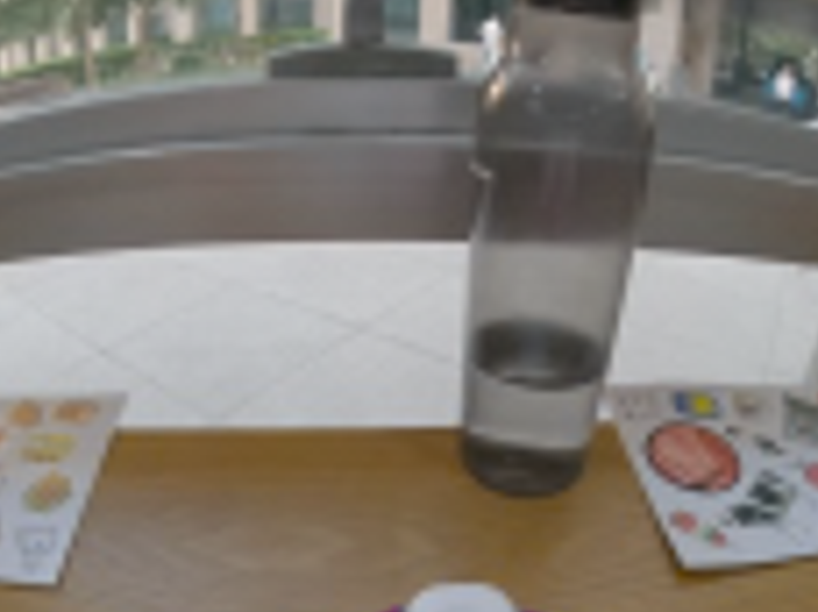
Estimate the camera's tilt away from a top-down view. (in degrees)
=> 63
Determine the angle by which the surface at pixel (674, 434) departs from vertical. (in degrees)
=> 87
